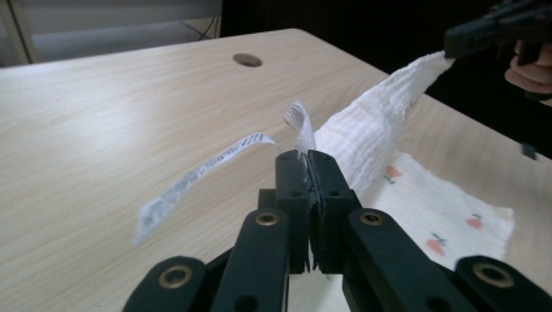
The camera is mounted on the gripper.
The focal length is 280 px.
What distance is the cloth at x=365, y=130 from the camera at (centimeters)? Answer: Around 18.5 cm.
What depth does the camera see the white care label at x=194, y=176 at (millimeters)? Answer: It's roughly 254 mm from the lens.
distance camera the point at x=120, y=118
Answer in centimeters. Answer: I'd estimate 28.6 cm.
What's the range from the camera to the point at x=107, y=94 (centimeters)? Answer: Somewhere near 31.1 cm.
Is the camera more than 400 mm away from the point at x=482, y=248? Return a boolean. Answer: False
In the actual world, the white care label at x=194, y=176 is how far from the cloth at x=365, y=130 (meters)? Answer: Roughly 0.152 m in a straight line.
